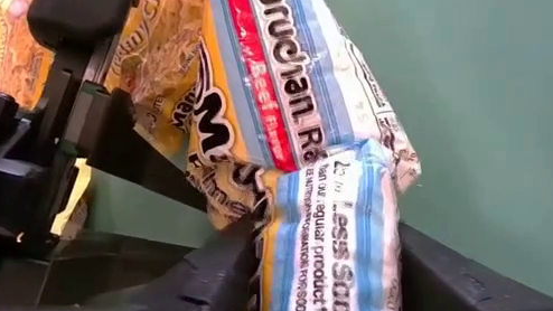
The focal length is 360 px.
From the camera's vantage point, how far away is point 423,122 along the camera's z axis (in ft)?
0.443

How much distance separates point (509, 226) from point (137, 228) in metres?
0.202

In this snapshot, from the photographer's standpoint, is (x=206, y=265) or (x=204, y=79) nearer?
(x=206, y=265)

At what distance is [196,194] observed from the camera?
169 millimetres

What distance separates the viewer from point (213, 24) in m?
0.101

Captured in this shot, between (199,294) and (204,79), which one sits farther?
(204,79)

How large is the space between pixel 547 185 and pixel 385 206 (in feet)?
0.215

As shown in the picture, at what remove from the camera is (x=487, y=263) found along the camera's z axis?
11.4 cm

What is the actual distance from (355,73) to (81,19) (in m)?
0.105

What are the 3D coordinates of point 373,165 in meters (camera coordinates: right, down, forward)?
(0.022, 0.002, 0.083)

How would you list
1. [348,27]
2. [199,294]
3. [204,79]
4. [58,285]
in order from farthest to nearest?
1. [348,27]
2. [58,285]
3. [204,79]
4. [199,294]

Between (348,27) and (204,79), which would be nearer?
(204,79)

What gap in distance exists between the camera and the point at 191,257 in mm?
77

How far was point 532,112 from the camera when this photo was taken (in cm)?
11.4

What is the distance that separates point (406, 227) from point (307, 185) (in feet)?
0.102

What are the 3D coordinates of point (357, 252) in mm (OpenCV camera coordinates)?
(17, 20, 74)

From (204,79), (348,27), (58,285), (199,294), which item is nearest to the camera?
(199,294)

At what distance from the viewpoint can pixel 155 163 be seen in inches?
6.19

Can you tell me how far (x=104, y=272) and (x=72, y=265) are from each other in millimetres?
13

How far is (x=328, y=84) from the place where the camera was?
0.298 ft

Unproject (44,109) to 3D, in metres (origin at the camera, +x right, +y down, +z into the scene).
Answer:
(-0.086, -0.017, 0.138)

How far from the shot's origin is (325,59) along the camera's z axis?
92 millimetres
